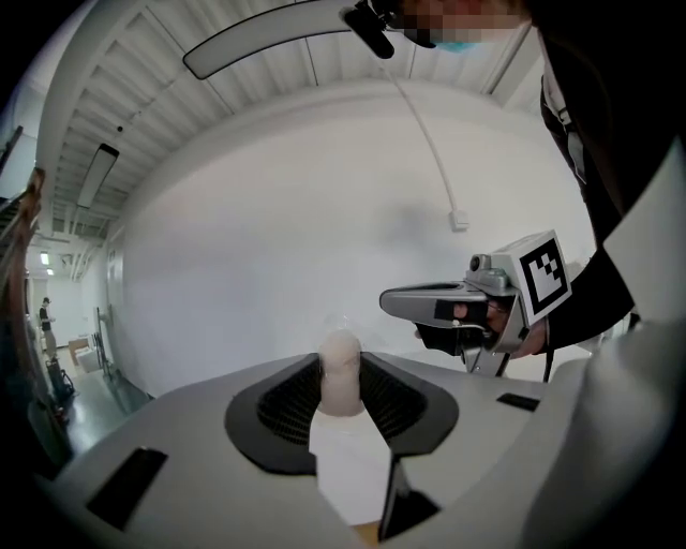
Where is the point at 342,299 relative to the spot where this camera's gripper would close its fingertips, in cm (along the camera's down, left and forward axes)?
(5.2, 0.3, 58.5)

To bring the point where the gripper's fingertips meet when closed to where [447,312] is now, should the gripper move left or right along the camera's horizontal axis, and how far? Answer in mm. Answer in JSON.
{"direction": "right", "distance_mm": 97}

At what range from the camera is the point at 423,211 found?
66.9cm

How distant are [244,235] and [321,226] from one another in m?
0.407

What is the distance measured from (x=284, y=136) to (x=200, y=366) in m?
1.528

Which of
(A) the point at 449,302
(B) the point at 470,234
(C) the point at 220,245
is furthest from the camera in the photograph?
(C) the point at 220,245

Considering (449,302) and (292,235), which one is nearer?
(449,302)

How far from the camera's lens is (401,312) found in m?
0.167

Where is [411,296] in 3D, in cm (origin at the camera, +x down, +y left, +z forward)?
(2.2, -7.3, 16.0)

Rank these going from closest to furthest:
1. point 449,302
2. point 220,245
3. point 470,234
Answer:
point 449,302 → point 470,234 → point 220,245

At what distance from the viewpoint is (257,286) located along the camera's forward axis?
73.8cm

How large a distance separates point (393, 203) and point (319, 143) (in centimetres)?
52.5

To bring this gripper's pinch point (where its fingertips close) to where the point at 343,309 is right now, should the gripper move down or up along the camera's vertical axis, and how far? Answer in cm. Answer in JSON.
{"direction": "down", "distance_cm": 9.5}

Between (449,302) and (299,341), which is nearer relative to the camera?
(449,302)

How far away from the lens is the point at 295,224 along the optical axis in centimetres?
72.5

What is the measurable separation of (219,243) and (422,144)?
1240 mm

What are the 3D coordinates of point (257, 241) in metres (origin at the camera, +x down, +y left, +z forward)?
(-0.167, 0.414, 0.743)

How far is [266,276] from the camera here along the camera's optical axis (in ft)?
2.409

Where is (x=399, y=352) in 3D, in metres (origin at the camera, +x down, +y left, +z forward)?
(0.344, -0.258, 0.662)

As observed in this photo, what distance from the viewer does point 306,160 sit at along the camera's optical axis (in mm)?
731

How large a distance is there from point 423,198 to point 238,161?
3.554 feet

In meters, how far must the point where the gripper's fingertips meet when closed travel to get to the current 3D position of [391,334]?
0.633

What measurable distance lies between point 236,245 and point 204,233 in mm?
289

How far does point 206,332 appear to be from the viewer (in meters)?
0.772

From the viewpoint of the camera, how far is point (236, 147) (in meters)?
0.789

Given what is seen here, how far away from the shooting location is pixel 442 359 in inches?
24.14

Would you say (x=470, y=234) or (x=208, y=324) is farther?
(x=208, y=324)
